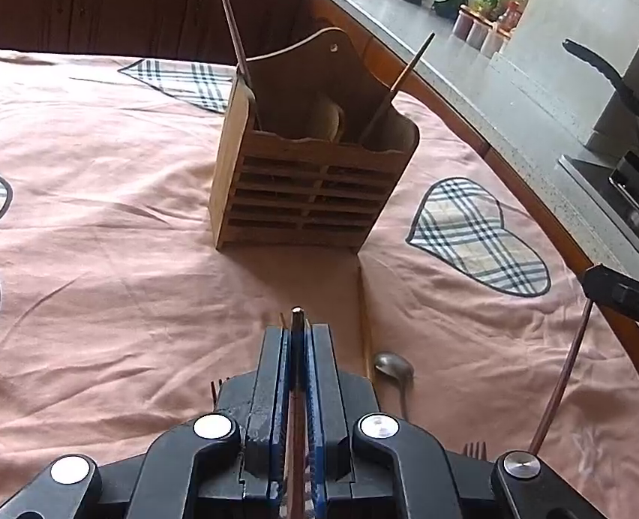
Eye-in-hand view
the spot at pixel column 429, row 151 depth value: 643 millimetres
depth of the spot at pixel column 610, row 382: 415 millimetres
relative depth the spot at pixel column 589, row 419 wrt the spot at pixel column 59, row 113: -56 millimetres
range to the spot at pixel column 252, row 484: 68 millimetres
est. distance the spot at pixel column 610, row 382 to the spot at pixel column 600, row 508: 155 millimetres
